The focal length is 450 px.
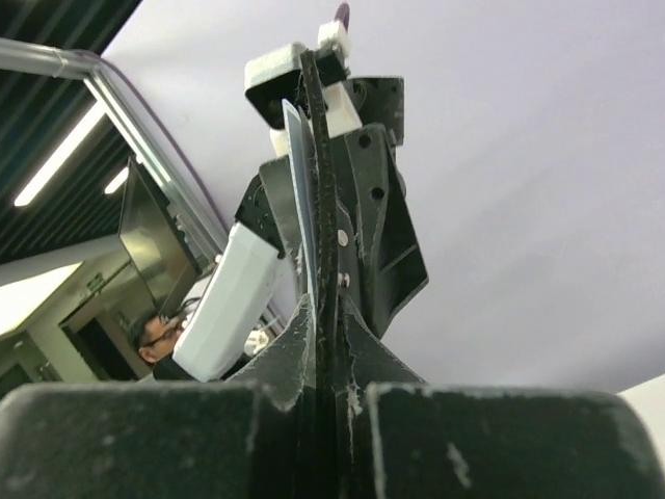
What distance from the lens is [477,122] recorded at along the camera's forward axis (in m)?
0.631

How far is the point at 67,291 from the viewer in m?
4.706

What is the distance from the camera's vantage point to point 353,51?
25.95 inches

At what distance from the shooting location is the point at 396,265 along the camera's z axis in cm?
27.1

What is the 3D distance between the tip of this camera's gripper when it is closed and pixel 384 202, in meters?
0.117

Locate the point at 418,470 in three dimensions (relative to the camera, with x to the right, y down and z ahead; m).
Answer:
(0.006, 0.015, 0.031)

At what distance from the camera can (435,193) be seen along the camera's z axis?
67.5 centimetres

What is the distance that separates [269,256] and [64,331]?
514.9cm

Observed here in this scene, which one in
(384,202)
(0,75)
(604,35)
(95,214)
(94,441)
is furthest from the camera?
(95,214)

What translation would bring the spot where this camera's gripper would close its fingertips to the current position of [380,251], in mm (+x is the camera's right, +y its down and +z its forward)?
(30, -16, 114)

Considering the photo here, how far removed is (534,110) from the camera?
604mm

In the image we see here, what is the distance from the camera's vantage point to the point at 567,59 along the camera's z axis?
0.576m

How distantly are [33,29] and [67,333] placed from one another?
3.532 m

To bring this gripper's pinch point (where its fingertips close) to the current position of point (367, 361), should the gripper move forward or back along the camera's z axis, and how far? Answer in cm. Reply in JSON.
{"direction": "back", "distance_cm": 6.1}

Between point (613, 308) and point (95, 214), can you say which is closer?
point (613, 308)

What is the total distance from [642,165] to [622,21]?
180 mm

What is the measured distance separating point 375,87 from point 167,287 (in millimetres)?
582

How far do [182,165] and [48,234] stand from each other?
3.942 metres

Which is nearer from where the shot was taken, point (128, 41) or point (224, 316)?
point (224, 316)

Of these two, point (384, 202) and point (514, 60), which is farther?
point (514, 60)

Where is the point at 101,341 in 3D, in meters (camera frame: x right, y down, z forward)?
(-2.491, 0.991, 4.809)

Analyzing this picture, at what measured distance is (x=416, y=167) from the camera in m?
0.675

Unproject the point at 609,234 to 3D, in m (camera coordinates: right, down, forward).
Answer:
(0.380, -0.021, 0.612)

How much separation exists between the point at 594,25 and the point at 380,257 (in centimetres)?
50.9

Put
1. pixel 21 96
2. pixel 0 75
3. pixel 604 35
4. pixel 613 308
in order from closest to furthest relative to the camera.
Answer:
pixel 604 35
pixel 613 308
pixel 0 75
pixel 21 96

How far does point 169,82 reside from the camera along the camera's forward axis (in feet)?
2.525

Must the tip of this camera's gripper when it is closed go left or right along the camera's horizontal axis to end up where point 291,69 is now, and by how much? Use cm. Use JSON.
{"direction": "left", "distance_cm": 2.2}
